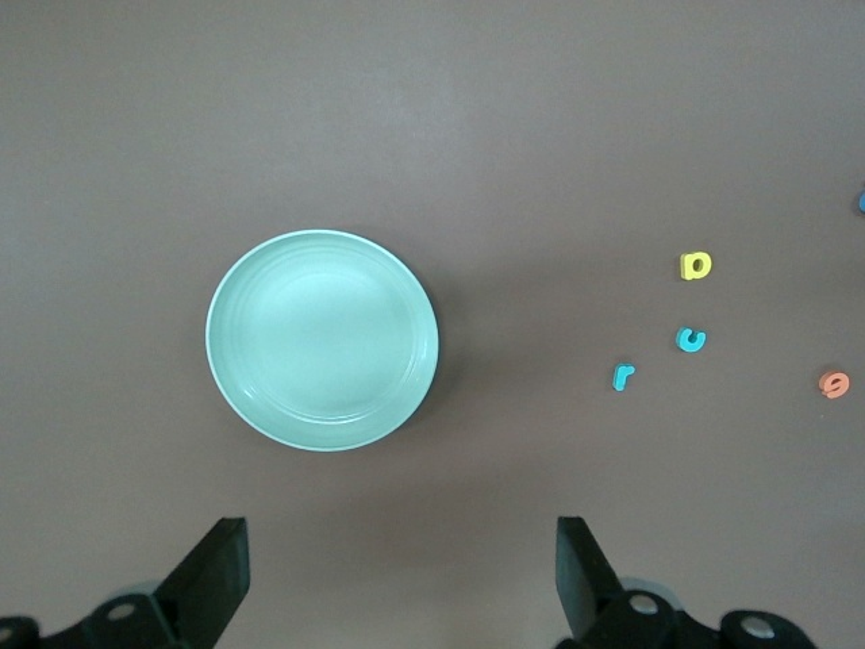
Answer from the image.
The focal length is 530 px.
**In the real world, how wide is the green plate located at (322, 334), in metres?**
Roughly 0.196 metres.

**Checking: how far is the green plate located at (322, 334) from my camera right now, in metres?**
Roughly 0.467 metres.

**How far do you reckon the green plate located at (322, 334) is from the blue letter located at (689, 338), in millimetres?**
Roughly 342 millimetres.

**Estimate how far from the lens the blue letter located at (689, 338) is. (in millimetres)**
Roughly 493 millimetres.

